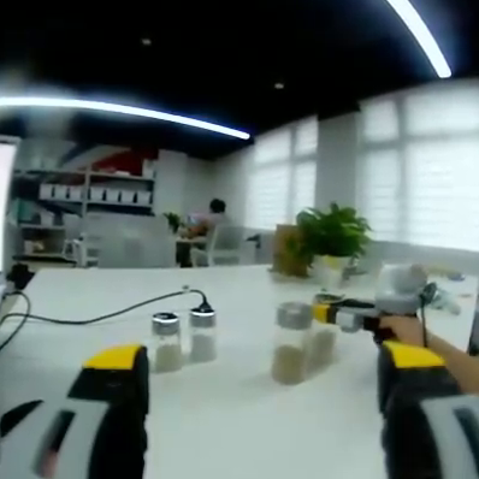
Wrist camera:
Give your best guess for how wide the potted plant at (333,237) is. about 322 millimetres
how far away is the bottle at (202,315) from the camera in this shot about 390 millimetres
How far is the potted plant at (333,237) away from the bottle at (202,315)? about 796 millimetres
